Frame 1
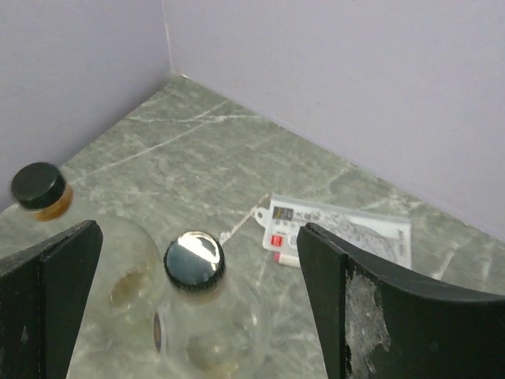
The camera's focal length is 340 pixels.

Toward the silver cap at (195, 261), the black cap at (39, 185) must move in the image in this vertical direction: down.
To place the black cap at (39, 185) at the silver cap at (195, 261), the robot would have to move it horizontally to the right in the image.
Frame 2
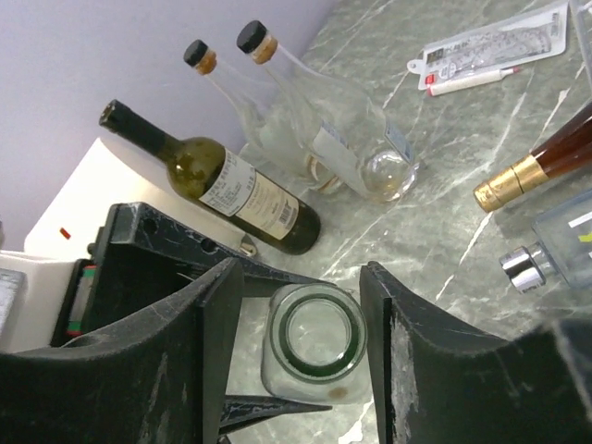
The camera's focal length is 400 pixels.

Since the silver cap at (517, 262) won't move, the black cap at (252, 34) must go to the right in the image to meet it.
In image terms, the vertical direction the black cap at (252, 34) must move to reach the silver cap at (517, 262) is down.
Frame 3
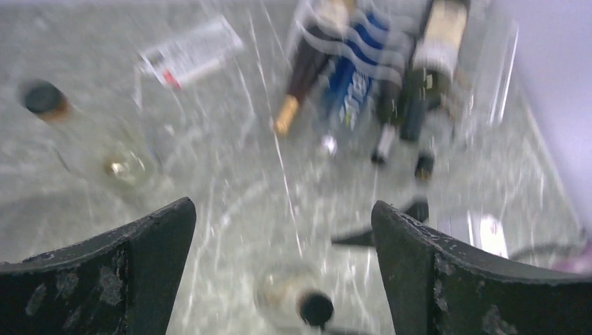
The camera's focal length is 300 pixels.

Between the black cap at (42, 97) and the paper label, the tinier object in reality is the black cap.
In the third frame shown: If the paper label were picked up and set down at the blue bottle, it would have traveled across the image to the right.
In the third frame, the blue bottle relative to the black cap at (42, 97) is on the right.
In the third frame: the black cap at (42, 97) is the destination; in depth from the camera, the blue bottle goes closer
